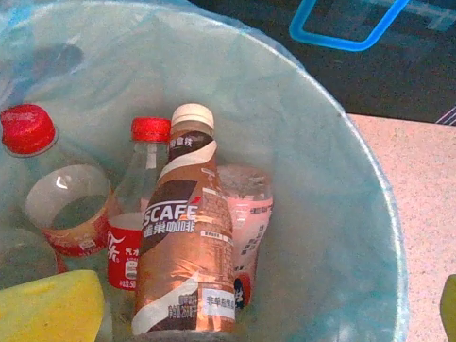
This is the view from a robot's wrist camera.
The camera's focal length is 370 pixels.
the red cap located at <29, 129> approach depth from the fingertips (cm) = 13.6
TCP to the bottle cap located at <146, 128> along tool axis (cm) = 18.6
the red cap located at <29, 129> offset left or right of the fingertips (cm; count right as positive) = -14.8
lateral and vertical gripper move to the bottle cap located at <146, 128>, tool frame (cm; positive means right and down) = (-9.4, 3.4)
